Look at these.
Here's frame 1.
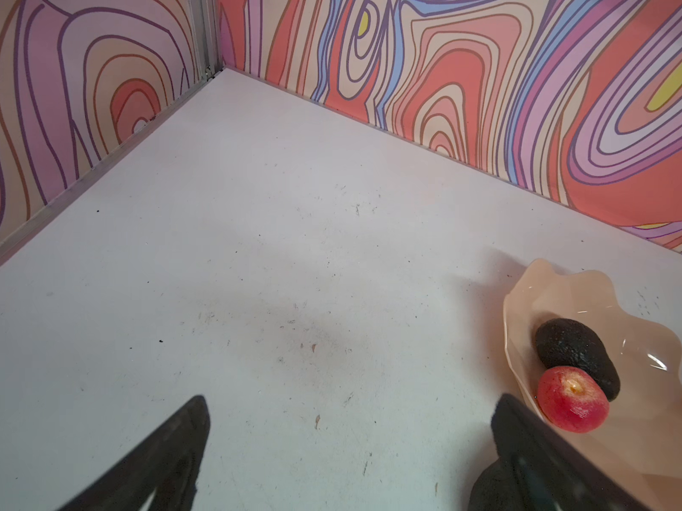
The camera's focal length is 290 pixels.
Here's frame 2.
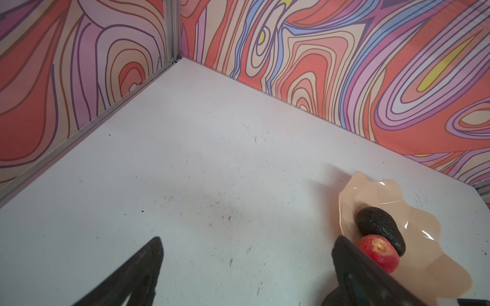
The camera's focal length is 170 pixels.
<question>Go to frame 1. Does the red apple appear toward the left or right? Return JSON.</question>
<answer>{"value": "right"}</answer>
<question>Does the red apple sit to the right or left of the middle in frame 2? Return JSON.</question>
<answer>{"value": "right"}</answer>
